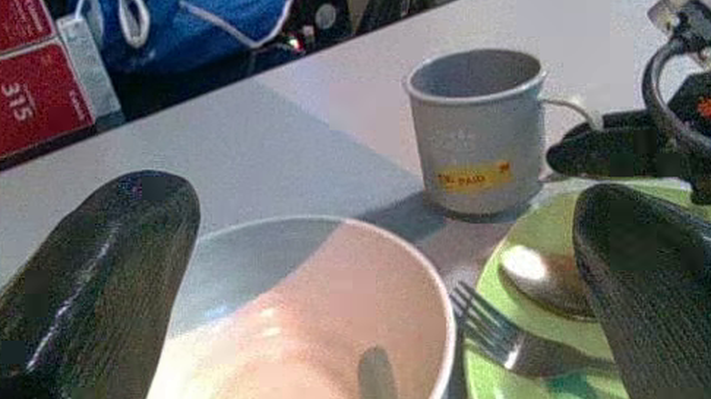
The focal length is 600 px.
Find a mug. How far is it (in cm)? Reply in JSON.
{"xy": [477, 103], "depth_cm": 34.0}
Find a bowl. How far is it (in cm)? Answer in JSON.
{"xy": [302, 379], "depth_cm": 28.2}
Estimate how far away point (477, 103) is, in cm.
34.0
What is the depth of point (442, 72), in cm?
39.9
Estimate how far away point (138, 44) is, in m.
0.719
